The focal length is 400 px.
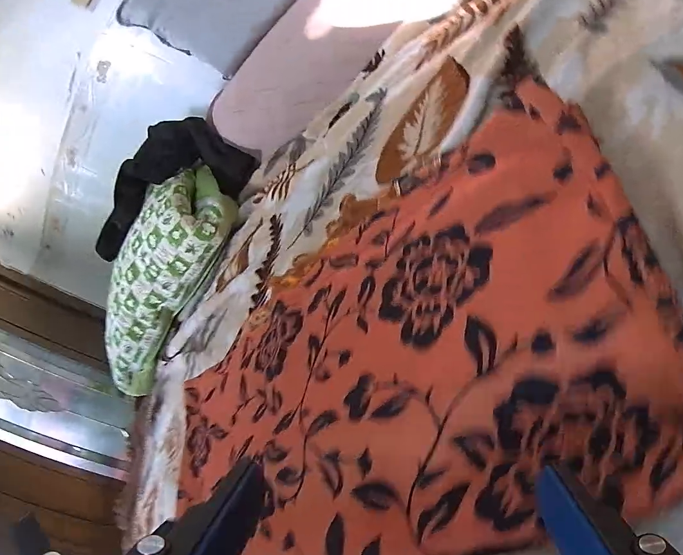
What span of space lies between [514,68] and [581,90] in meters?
0.101

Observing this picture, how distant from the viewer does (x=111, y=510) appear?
932mm

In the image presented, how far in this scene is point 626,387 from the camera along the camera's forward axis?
0.108m

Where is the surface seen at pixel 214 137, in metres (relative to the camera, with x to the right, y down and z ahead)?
(-0.257, -0.285, 0.734)

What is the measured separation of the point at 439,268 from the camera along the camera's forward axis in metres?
0.220

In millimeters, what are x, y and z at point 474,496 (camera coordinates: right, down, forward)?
(53, 88, 137)

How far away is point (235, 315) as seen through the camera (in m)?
0.574

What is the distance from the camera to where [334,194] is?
47.6 cm

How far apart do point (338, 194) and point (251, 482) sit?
1.316 ft

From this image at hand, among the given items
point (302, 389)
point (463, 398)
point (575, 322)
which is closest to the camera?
point (575, 322)

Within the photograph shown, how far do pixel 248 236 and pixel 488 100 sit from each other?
0.489m

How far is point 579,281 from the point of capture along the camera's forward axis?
14.0 centimetres

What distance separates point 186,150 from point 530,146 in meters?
0.739

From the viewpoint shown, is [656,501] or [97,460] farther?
[97,460]

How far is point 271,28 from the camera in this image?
2.163 feet

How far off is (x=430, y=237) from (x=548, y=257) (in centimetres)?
8.7

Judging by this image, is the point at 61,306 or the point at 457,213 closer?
the point at 457,213

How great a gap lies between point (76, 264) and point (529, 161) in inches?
61.14

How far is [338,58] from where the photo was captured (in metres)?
0.594

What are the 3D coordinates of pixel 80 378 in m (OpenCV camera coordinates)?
(-0.928, 0.293, 1.141)

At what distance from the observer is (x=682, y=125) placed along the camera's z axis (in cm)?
14.6

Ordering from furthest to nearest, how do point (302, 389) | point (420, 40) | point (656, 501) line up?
point (420, 40) > point (302, 389) > point (656, 501)
